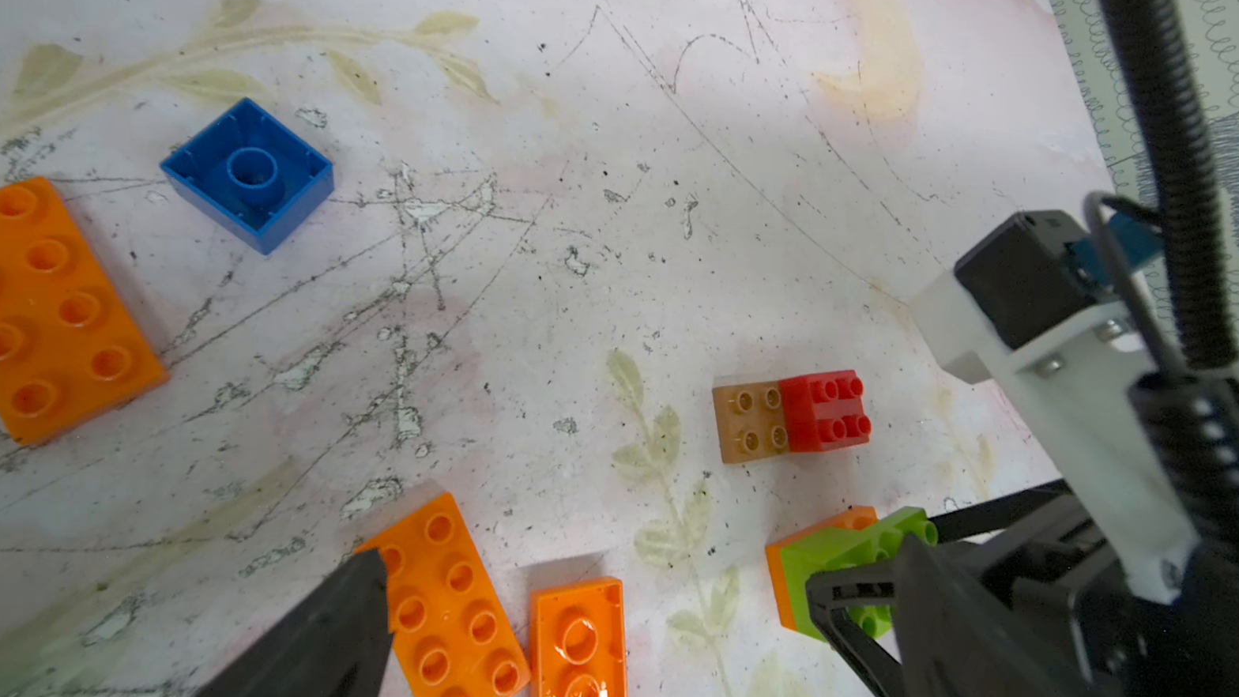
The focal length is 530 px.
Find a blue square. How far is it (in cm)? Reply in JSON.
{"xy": [246, 171], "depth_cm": 17.0}
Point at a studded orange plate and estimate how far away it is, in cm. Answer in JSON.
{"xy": [457, 649], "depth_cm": 16.6}
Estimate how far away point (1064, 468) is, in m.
0.140
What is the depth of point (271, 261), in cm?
17.9
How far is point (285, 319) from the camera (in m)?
0.177
